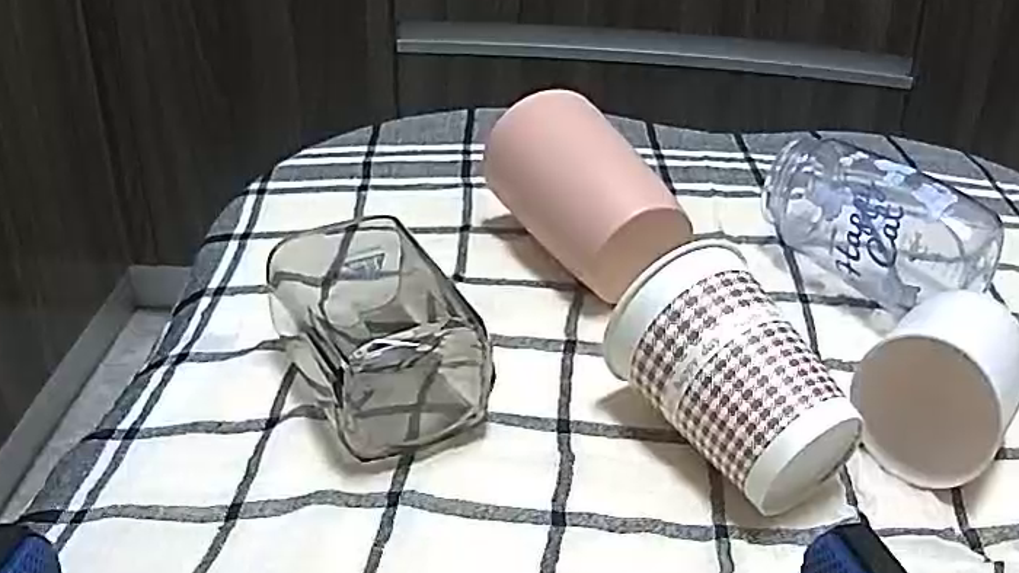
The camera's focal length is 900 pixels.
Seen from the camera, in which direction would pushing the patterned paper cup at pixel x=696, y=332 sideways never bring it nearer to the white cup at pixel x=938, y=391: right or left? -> left
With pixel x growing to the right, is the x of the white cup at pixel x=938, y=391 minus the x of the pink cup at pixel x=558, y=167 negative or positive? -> positive
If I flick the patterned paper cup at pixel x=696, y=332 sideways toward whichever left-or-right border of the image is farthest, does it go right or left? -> left
